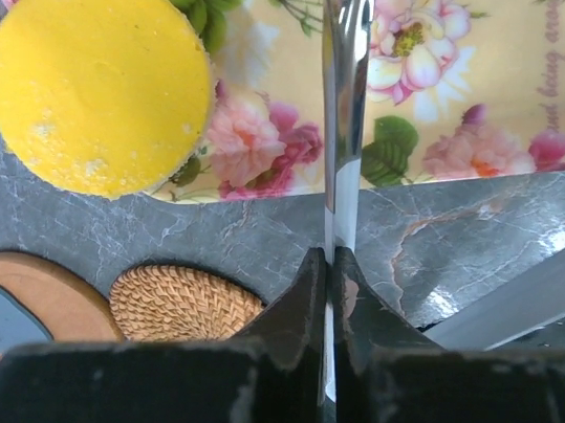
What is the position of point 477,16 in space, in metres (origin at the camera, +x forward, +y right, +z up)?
(0.105, 0.048, 0.048)

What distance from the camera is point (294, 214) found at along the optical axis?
174 millimetres

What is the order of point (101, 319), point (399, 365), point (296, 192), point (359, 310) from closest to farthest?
point (399, 365)
point (359, 310)
point (296, 192)
point (101, 319)

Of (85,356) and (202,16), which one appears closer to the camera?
(85,356)

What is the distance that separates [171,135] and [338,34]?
0.050 metres

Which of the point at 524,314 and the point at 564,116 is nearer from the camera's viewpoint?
the point at 564,116

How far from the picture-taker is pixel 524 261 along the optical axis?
15.1 centimetres

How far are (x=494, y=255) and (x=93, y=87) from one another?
135 millimetres

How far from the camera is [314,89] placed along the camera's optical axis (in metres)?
0.135

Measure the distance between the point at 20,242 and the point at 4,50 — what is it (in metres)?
0.163

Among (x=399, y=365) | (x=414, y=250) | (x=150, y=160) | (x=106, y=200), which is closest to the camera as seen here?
(x=399, y=365)

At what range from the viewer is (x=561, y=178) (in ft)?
0.417

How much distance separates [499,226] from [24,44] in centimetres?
14.6

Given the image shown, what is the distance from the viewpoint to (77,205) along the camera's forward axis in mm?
217

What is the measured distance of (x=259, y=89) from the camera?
142 mm

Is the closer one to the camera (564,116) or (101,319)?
(564,116)

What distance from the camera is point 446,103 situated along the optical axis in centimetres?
12.2

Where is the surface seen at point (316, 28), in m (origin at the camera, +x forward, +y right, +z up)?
(0.122, 0.009, 0.050)

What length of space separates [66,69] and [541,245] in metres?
0.150

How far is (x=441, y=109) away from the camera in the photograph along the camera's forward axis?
0.124m

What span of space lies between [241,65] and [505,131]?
0.079 meters

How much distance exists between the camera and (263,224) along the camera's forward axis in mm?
184

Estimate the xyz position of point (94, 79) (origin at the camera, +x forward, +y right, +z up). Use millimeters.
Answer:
(117, -46, 33)
